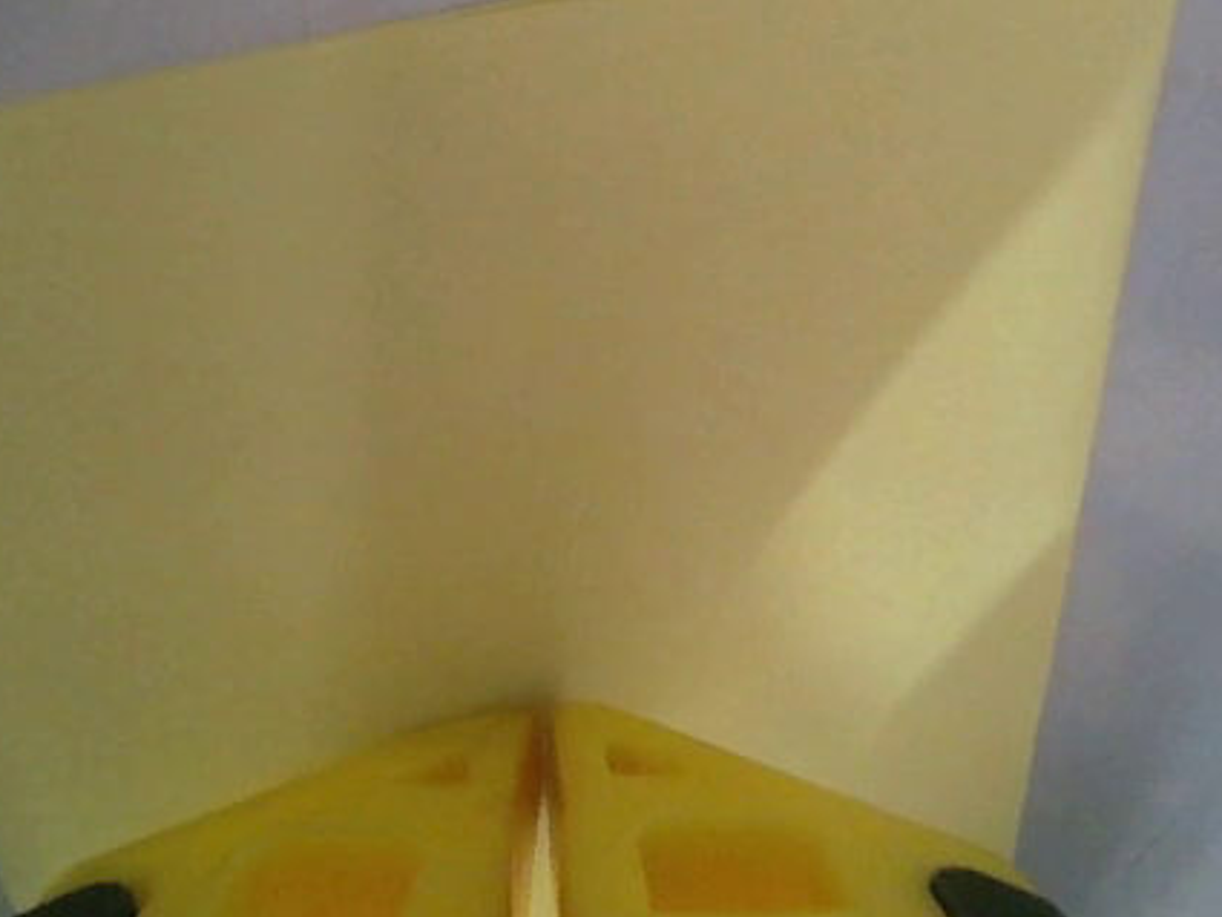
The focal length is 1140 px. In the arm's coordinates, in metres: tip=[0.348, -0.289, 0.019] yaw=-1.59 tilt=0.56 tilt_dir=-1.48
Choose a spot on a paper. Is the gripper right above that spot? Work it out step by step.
Paper: at (619, 343)
Going straight down, the gripper lands at: (529, 761)
Offset right in the image ≈ 0.006 m
Offset up in the image ≈ 0.036 m
Image right, in the arm's axes = (cos(yaw), sin(yaw)) = (cos(-1.59), sin(-1.59)) = (-0.019, -1.000)
Image up, in the arm's axes = (-sin(yaw), cos(yaw)) = (1.000, -0.019)
Move = offset right * image right + offset up * image up = 0.006 * (-0.019, -1.000) + 0.036 * (1.000, -0.019) = (0.036, -0.007) m
Target = tip + move = (0.348, -0.289) + (0.036, -0.007) = (0.384, -0.296) m
Distance to move = sqrt(0.036^2 + (-0.007)^2) = 0.037 m
Lined up (within 0.02 m)? 0.037 >= 0.02, so no
